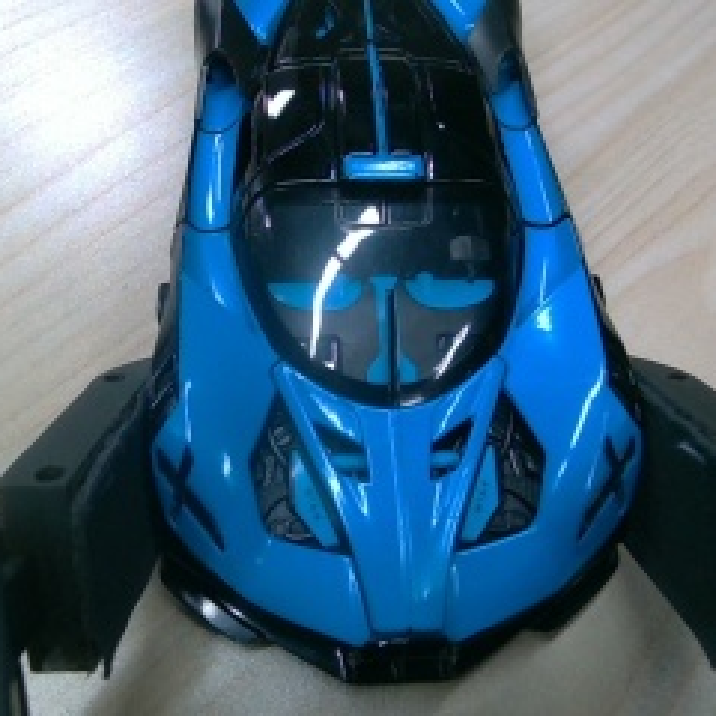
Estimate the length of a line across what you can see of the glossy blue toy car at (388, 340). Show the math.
Physical size ≈ 5.9 cm
Edges: (159, 340), (619, 340)
Size in pixels = 619 − 159 = 460 px
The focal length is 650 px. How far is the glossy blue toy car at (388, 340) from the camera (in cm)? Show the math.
Distance = focal length × physical size / size in pixels = 650 × 5.9 / 460 = 8.3 cm
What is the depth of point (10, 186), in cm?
13.9
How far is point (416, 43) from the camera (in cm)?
9.6
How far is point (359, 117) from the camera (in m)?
0.089
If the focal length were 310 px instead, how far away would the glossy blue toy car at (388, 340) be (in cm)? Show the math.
Distance = focal length × physical size / size in pixels = 310 × 5.9 / 460 = 4.0 cm
